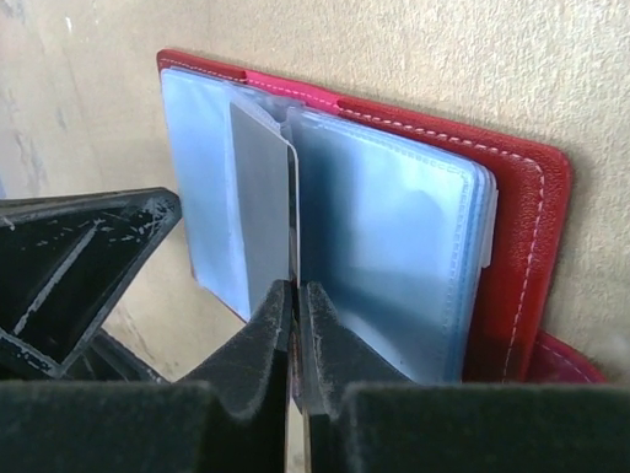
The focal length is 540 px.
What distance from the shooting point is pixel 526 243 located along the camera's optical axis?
10.7 cm

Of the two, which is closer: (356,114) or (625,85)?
(625,85)

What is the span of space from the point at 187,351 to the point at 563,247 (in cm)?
24.5

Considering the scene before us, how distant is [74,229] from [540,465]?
0.195 m

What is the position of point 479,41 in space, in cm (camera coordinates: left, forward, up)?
(-3.2, 10.4, 3.8)

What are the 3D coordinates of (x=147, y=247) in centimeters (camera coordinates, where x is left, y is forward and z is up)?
(6.7, 21.1, -0.4)

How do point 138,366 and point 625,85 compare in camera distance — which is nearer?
point 625,85

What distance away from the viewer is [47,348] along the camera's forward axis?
0.194 metres

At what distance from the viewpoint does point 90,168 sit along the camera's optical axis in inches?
12.91

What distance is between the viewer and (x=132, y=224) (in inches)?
8.14

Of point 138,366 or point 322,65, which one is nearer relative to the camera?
point 322,65

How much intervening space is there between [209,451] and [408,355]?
10.6cm

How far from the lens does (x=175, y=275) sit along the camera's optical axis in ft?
0.913

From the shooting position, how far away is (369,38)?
125 millimetres

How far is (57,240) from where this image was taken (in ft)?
0.633

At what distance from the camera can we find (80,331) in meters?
0.201

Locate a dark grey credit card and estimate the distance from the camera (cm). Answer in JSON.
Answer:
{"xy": [264, 189], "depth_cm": 15.6}

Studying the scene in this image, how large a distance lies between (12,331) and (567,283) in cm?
17.8
